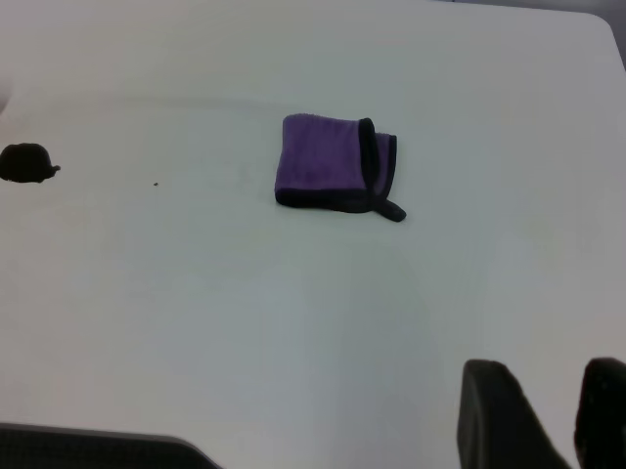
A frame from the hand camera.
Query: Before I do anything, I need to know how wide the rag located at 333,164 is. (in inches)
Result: Side to side, the width of the rag located at 333,164 is about 4.6 in.
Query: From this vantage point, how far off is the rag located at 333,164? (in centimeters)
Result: The camera is separated from the rag located at 333,164 by 59.4 cm.
